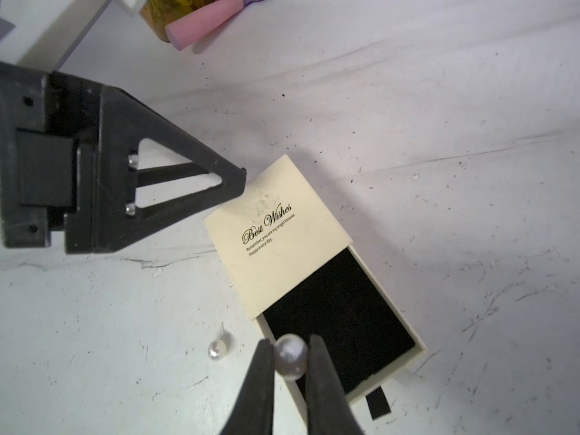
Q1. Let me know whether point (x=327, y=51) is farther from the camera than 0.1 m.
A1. Yes.

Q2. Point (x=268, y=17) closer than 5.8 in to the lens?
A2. No.

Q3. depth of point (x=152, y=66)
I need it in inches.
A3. Approx. 12.9 in.

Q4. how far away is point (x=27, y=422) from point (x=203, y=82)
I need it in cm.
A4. Approx. 34.9 cm.

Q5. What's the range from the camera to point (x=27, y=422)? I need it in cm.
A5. Approx. 21.2 cm.

